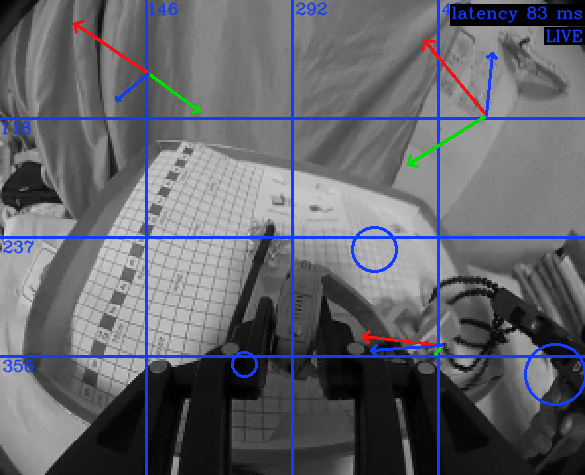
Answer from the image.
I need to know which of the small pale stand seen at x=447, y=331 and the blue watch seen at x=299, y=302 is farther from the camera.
The small pale stand.
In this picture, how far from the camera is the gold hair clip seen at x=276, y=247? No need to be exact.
It's 183 mm away.
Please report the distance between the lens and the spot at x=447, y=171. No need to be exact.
799 mm or so.
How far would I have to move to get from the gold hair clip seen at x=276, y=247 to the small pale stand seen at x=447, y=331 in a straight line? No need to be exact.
Estimated: 146 mm.
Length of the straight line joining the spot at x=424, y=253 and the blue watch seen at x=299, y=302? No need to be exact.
I'd say 219 mm.
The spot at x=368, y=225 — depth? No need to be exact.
246 mm, roughly.
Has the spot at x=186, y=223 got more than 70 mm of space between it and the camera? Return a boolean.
True
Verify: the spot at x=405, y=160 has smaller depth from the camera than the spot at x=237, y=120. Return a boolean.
False
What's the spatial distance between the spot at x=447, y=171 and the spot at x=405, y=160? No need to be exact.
My estimate is 229 mm.
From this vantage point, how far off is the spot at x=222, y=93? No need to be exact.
Looks like 519 mm.
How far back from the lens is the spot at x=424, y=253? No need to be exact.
251 mm.
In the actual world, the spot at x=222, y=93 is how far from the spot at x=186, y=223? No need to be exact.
Roughly 516 mm in a straight line.
